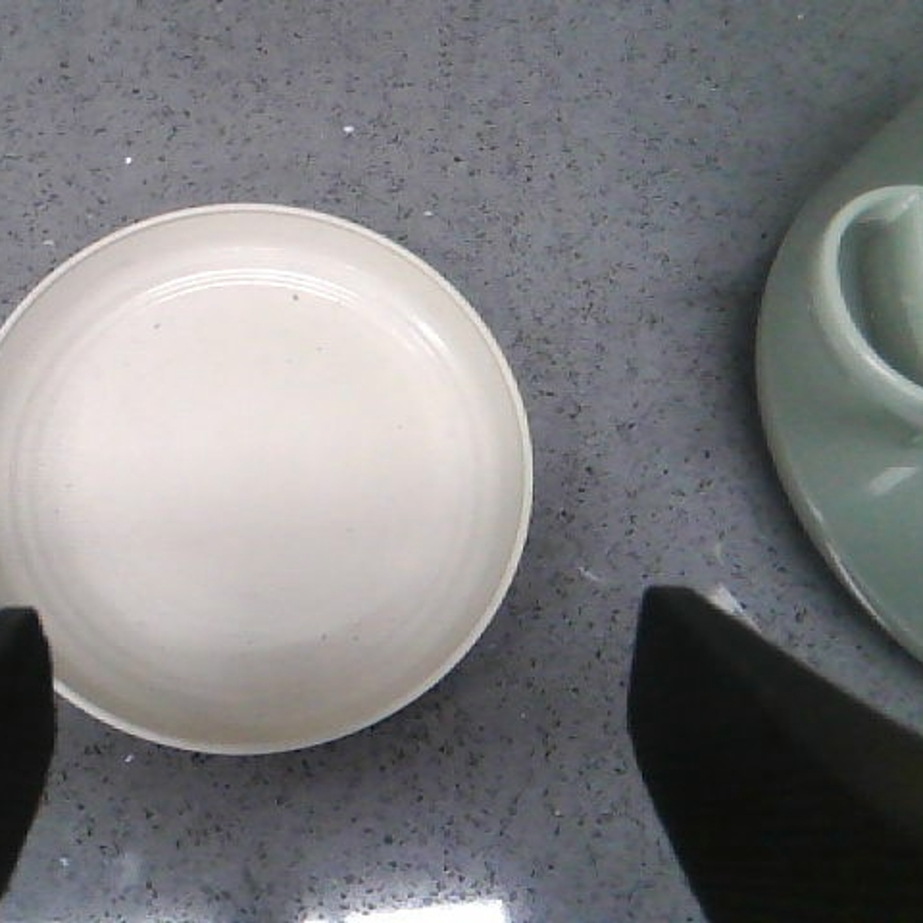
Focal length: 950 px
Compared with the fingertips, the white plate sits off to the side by thirty-one millimetres to the left.
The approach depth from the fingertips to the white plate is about two hundred fifteen millimetres.
